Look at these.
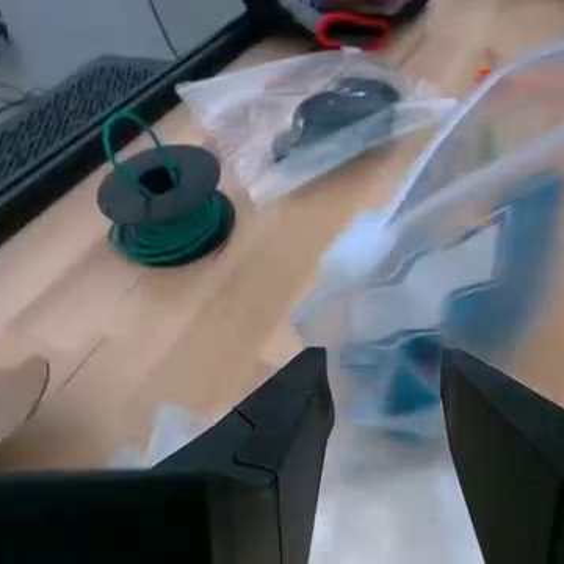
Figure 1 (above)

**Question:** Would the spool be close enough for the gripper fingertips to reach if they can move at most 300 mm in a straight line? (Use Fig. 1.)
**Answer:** Yes

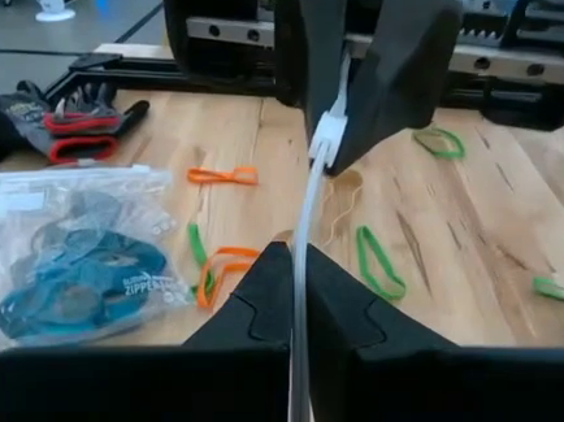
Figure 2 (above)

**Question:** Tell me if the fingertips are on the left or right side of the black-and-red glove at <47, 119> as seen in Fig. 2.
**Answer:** right

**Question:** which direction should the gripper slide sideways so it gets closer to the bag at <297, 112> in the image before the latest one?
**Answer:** left

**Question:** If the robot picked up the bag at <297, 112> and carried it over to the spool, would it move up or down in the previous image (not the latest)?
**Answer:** down

